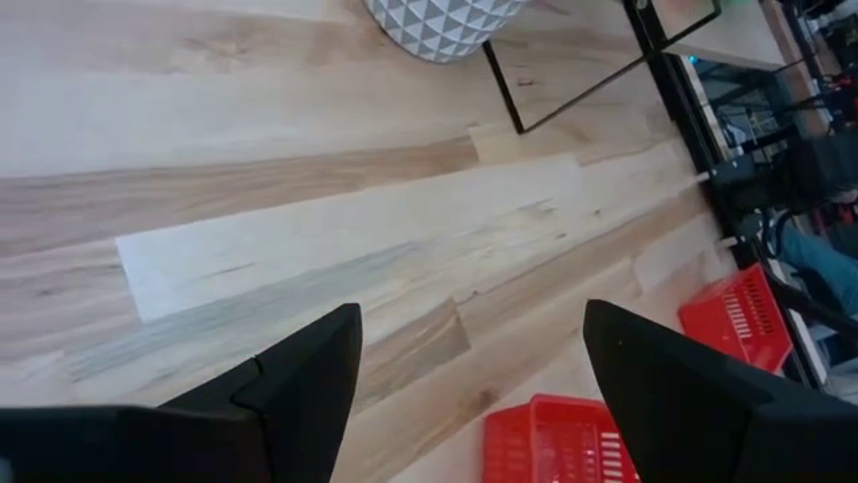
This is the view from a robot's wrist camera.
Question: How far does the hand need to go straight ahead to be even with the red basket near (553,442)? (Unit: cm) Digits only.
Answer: 17.2

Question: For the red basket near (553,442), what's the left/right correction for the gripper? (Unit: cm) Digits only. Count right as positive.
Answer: +8.4

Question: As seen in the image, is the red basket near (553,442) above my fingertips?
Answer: no

